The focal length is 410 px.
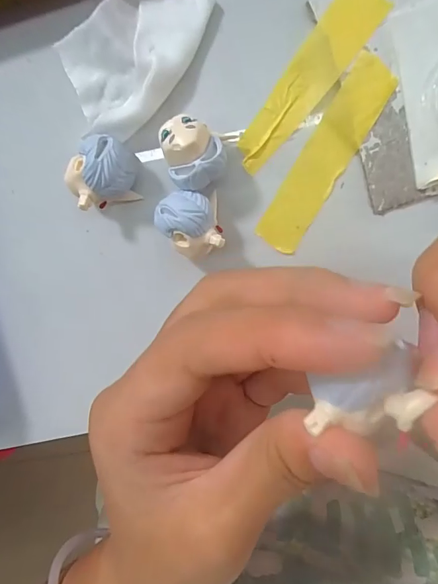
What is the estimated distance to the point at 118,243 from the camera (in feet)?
0.595

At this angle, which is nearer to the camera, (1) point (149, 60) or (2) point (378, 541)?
(1) point (149, 60)

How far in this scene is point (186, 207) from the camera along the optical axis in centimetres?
15.7

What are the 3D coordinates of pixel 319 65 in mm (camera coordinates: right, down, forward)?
(41, -91, 166)

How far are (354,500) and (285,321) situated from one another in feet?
0.699

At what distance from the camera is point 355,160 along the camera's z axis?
17.3cm

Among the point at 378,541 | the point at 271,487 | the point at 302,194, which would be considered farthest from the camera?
the point at 378,541

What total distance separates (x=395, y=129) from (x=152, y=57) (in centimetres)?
10.1

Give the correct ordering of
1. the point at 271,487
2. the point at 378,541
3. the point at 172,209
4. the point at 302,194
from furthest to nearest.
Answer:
the point at 378,541 → the point at 302,194 → the point at 172,209 → the point at 271,487

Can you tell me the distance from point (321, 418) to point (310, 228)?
104 mm

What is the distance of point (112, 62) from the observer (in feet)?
0.524

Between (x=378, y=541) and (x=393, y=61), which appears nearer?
(x=393, y=61)

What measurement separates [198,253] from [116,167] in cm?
4.5

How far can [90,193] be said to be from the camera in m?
0.161

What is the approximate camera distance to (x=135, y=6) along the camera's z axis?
0.529 feet

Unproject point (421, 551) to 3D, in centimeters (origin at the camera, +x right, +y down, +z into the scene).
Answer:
(10.4, 13.3, 21.1)

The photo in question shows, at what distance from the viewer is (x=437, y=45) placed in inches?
6.28

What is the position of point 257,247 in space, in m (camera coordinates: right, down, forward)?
(0.017, -0.020, 0.181)

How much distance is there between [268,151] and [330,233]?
0.146 feet

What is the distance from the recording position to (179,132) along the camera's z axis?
0.501 ft

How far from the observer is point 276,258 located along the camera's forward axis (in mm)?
181

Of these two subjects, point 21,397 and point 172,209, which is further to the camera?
point 21,397
